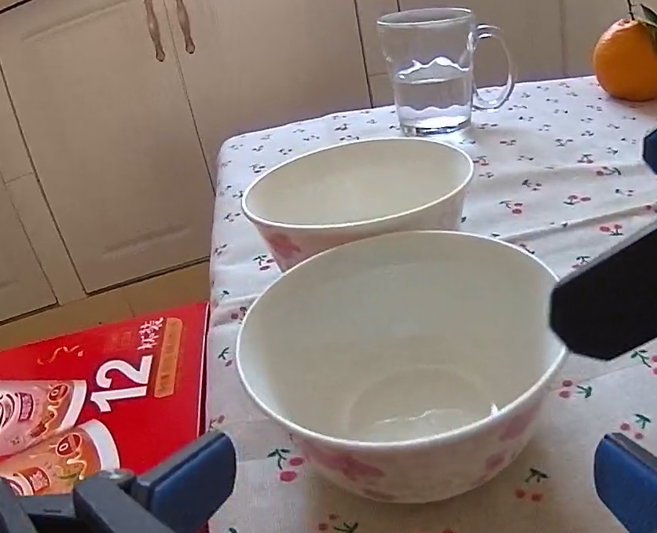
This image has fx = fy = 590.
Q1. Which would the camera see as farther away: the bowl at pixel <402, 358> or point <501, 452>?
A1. the bowl at pixel <402, 358>

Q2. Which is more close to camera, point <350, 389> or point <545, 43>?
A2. point <350, 389>

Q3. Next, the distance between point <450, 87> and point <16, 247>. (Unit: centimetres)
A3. about 114.7 cm

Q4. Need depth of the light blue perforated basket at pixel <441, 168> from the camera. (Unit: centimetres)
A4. No light blue perforated basket in view, so I can't say.

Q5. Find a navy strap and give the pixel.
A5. This image doesn't seem to have a navy strap in it.

